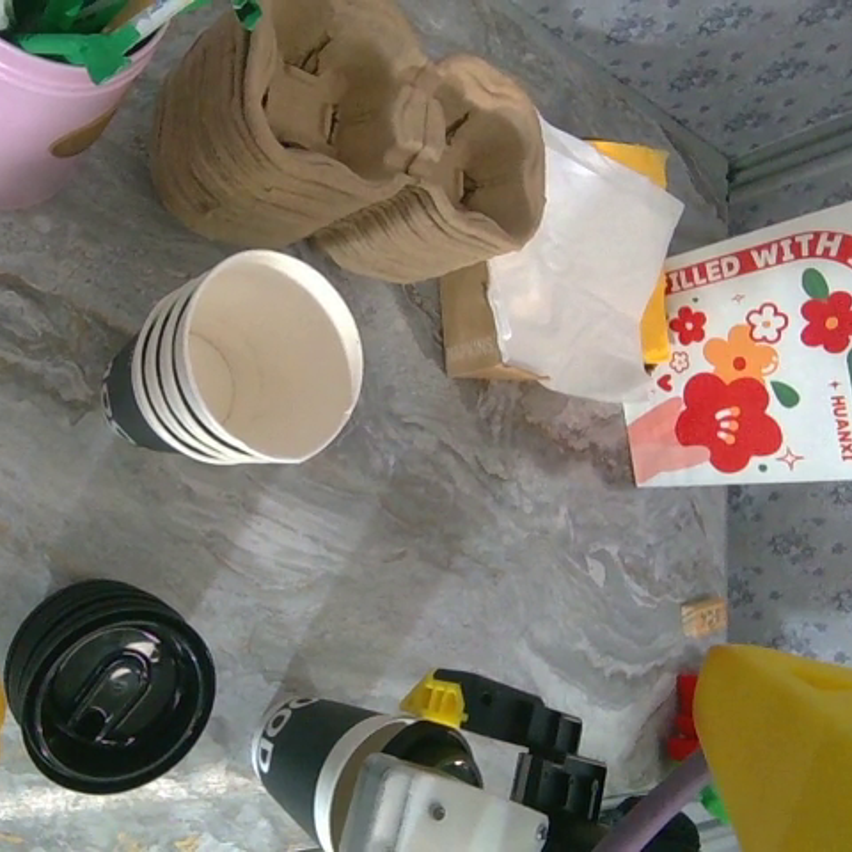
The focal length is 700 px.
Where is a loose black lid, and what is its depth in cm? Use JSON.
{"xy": [107, 687], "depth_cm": 33.7}
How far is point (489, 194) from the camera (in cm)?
44.2
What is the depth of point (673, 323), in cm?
63.3
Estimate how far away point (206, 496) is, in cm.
44.0
